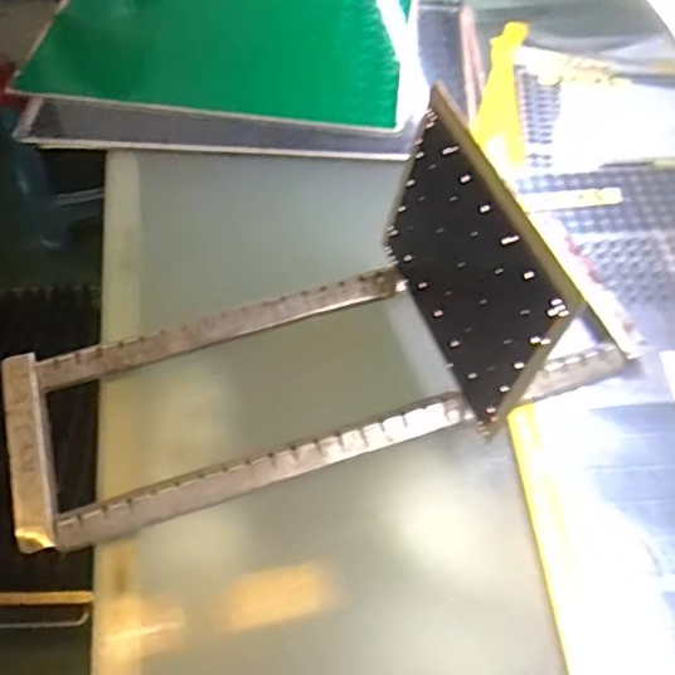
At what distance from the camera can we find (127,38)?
115.2 centimetres

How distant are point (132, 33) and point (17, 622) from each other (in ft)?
3.052

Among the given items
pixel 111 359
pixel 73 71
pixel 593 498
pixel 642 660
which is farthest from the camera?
pixel 73 71

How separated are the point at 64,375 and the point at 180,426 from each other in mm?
113

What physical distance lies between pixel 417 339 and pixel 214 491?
0.235 m

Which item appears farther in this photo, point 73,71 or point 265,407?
point 73,71

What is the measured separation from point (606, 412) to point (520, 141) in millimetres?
347

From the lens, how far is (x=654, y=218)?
74.4cm

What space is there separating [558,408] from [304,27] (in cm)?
68.2

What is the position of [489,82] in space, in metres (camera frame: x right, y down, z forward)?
(0.191, -0.321, 0.891)

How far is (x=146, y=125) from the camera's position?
837 millimetres

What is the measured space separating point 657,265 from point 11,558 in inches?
39.46

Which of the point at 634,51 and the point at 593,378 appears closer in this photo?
the point at 593,378

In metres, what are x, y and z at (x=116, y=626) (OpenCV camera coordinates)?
(-0.165, 0.215, 0.528)

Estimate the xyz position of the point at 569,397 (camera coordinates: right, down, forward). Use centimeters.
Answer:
(20.8, 5.4, 63.5)

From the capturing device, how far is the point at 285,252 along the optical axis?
2.915 feet

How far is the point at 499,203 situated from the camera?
0.514 metres

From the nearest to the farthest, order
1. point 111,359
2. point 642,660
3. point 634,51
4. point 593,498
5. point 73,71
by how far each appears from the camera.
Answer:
point 642,660 < point 593,498 < point 111,359 < point 634,51 < point 73,71

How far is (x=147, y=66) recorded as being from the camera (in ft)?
3.860

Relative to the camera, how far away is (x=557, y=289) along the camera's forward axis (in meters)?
0.467

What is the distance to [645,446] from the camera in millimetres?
605

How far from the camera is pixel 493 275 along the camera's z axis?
0.534 meters

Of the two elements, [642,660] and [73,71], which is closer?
[642,660]
